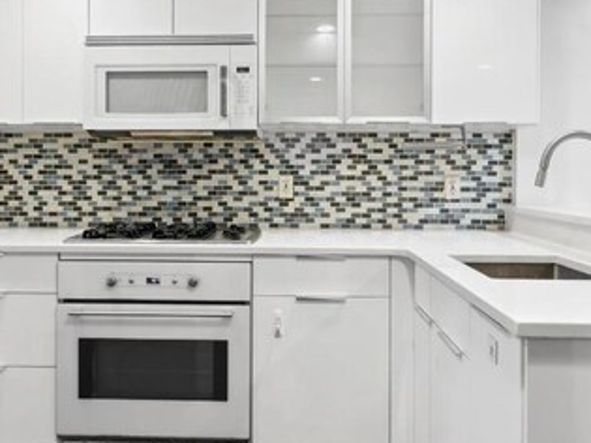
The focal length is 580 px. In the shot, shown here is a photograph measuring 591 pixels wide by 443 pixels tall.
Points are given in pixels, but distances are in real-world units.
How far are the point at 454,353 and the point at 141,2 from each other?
1921 mm

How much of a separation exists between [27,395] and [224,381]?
782mm

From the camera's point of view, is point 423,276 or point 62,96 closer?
point 423,276

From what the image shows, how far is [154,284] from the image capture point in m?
2.30

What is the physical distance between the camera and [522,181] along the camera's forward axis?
2.87 meters

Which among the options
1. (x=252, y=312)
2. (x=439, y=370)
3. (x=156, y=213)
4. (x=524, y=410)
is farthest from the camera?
(x=156, y=213)

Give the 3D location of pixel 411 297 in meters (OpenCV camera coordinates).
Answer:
(0.45, 0.29, 2.30)

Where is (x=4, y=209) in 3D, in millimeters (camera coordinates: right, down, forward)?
(-1457, -65, 2885)

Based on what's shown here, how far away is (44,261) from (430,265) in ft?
4.89

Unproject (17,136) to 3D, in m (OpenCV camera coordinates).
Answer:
(-1.39, -0.43, 2.85)

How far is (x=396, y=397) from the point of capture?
7.62 ft

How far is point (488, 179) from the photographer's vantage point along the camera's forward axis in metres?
2.89

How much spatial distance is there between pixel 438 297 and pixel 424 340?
33 centimetres

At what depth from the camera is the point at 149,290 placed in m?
2.30

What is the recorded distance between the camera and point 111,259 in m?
2.30

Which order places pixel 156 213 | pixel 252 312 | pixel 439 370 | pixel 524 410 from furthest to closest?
1. pixel 156 213
2. pixel 252 312
3. pixel 439 370
4. pixel 524 410

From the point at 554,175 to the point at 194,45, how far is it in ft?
6.07

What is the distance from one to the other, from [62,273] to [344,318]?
1.12m

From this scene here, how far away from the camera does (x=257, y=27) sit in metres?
2.50

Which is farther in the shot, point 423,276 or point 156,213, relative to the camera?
point 156,213

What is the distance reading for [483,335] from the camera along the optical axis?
1386 millimetres

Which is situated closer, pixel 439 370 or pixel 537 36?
pixel 439 370

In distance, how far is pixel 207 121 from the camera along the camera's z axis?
247 centimetres
